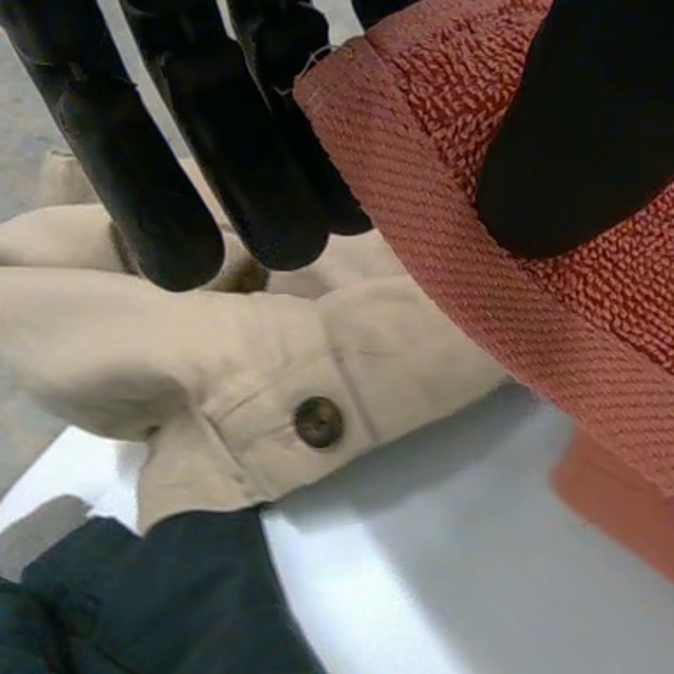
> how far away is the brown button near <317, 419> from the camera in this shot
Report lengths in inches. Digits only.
9.4
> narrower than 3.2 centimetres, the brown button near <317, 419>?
Yes
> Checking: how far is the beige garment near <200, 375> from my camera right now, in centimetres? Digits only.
26.2
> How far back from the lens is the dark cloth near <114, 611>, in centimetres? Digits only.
26.6
